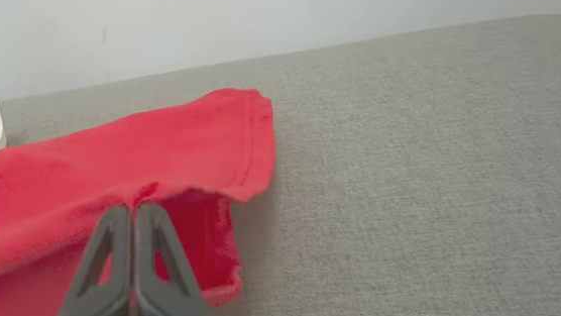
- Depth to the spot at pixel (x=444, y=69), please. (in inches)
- around 16.6 in
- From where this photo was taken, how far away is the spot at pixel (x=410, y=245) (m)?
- around 0.261 m
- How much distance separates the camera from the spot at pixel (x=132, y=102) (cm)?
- around 42.3 cm
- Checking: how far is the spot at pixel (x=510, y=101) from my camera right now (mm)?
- around 372 mm
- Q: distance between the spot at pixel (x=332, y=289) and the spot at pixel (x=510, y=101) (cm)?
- around 20.4 cm
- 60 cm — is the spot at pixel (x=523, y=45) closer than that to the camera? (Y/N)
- Y
